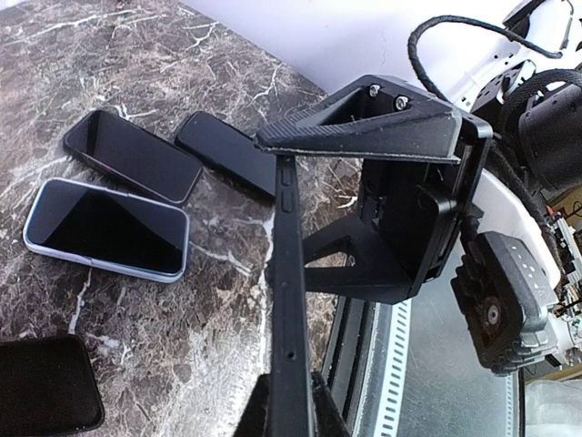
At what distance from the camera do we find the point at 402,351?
1.181 ft

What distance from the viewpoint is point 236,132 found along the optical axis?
1.302 feet

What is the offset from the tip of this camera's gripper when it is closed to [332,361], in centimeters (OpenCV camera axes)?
(5.0, 9.7, 21.5)

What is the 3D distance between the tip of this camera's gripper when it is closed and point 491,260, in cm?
8.7

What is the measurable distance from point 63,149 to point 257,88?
33.8cm

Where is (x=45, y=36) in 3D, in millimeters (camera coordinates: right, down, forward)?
(-359, -275, 317)

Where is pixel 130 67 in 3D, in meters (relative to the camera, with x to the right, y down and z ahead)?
(-0.220, -0.218, 0.376)

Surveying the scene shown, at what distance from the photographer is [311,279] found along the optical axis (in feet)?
0.51

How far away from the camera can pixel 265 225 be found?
1.173 feet

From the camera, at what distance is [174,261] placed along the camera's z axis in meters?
0.27

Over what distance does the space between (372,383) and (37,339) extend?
0.34m

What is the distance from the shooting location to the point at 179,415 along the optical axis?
208 mm

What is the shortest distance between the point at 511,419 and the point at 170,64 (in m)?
0.89

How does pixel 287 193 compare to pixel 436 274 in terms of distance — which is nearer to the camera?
pixel 287 193

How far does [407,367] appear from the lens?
0.35m

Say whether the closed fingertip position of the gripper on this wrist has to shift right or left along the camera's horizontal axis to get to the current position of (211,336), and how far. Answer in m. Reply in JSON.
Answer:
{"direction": "left", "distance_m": 0.066}

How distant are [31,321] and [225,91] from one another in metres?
0.40

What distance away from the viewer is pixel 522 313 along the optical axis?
3.11 inches

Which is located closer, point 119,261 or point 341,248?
point 341,248

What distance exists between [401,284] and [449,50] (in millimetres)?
575

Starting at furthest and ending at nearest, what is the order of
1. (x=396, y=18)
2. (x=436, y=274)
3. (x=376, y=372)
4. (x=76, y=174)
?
(x=396, y=18), (x=376, y=372), (x=76, y=174), (x=436, y=274)

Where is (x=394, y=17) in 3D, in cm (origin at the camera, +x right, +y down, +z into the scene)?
(23.6, -43.0, 54.2)

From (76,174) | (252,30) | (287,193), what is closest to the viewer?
(287,193)

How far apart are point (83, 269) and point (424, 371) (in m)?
0.42

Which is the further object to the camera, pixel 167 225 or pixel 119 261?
pixel 167 225

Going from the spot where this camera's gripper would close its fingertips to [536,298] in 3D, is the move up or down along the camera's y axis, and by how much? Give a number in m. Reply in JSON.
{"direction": "up", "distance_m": 0.028}

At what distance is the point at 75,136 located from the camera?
26.6cm
